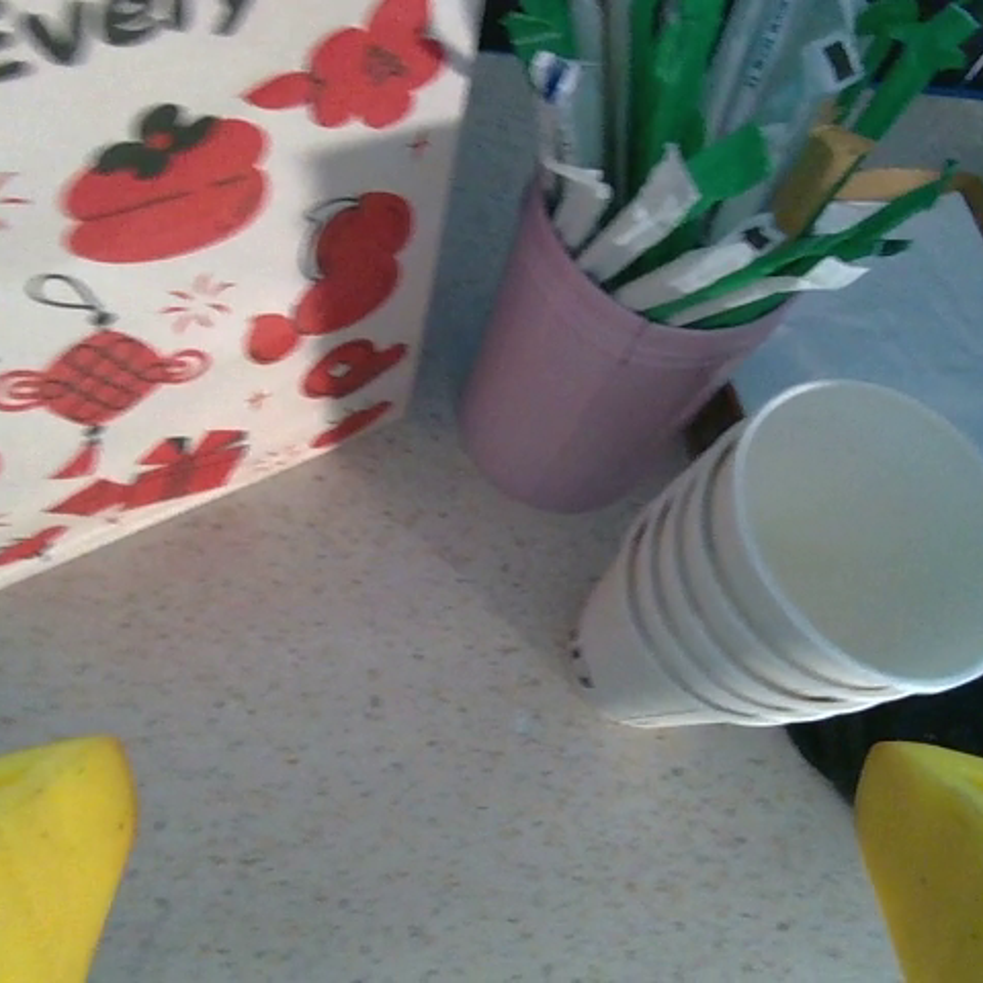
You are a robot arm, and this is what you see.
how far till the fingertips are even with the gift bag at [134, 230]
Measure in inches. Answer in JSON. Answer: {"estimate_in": 5.6}
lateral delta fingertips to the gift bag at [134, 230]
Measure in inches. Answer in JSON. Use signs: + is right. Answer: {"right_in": -3.7}
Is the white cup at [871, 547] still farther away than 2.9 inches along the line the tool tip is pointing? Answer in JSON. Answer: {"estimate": true}
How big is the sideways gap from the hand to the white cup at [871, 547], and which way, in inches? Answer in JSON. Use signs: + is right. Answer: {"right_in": 4.6}
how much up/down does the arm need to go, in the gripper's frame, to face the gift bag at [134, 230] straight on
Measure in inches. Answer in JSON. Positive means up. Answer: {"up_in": 1.6}
